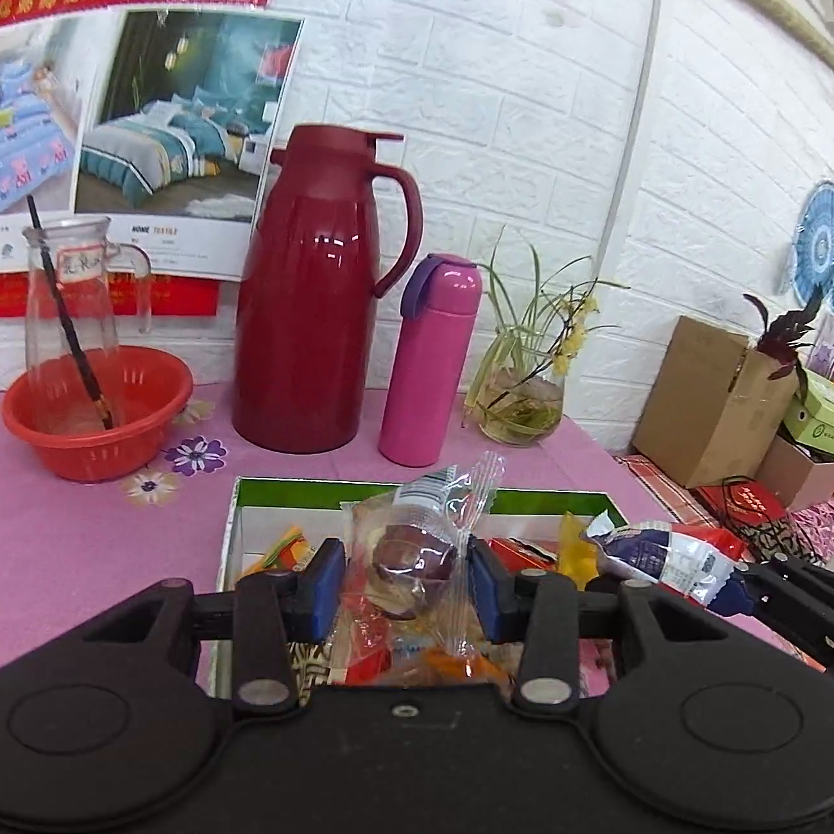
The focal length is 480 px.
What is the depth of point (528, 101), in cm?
43.9
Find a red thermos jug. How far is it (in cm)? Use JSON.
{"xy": [317, 296], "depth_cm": 39.0}
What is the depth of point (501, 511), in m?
0.339
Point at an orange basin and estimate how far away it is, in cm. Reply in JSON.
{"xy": [90, 458], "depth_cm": 31.7}
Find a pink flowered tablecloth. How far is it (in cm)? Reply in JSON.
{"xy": [9, 533], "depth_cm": 26.8}
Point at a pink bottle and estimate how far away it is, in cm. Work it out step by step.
Location: (430, 360)
Edge pixels: (395, 352), (462, 369)
Span in pixels = sqrt((462 - 395)^2 + (369 - 352)^2) = 69 px
Real span ≈ 6.1 cm
Depth = focal length * real span / span in pixels = 480 * 6.1 / 69 = 42.4 cm
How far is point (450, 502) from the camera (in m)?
0.146
